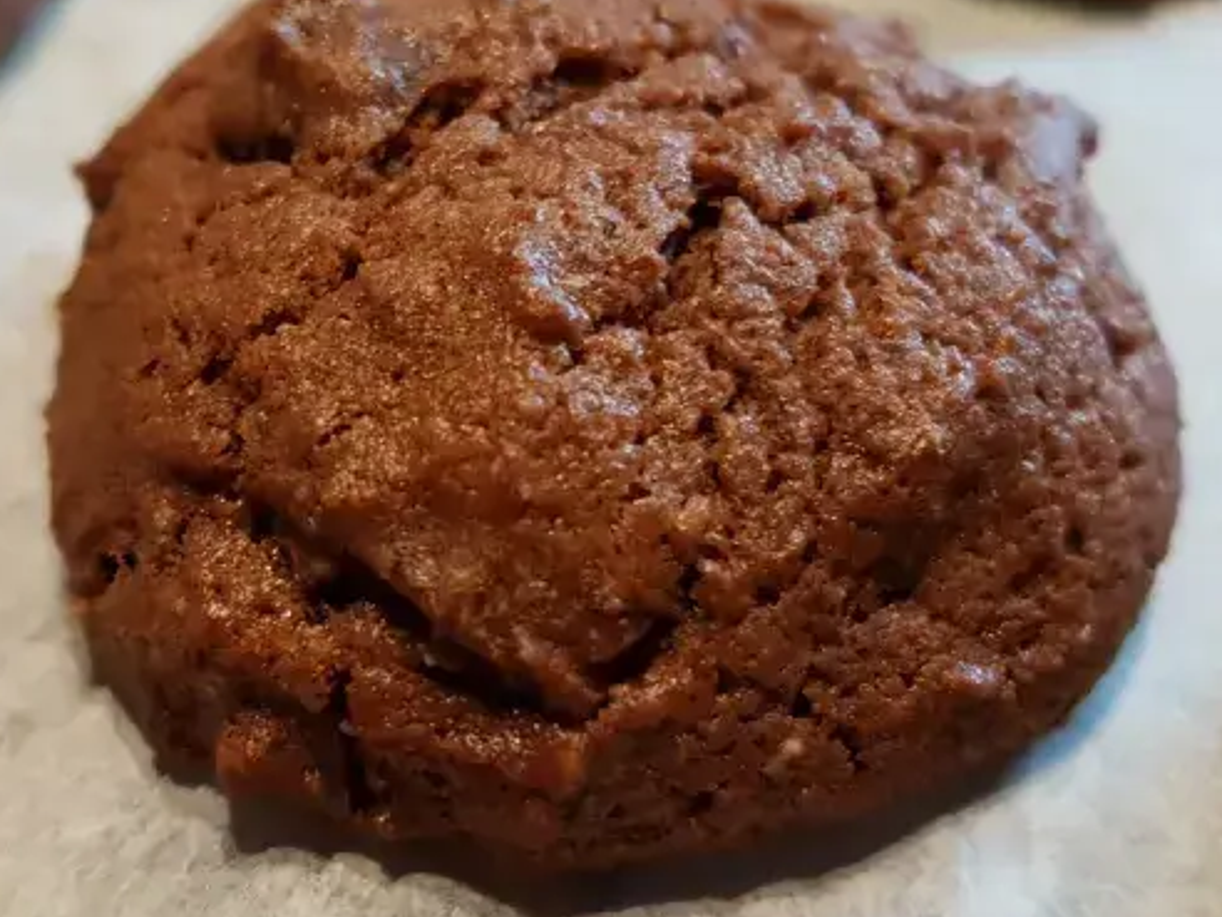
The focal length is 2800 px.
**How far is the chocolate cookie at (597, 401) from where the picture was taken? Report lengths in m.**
Roughly 0.151 meters from the viewpoint.

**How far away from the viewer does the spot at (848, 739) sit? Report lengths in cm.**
15.4 centimeters, roughly.

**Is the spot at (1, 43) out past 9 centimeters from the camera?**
Yes.

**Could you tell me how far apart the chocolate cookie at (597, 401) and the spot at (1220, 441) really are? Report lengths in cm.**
I get 5.3 centimeters.

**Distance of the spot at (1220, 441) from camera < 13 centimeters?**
No.

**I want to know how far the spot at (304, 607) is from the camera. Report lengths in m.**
Estimated at 0.154 meters.

